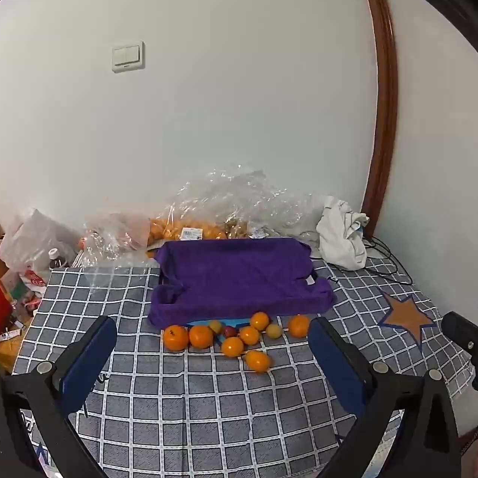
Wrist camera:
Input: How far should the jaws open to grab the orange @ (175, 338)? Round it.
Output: 4 cm
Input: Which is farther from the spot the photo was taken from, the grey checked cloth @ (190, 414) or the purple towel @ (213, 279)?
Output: the purple towel
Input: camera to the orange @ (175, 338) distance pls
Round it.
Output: 34 cm
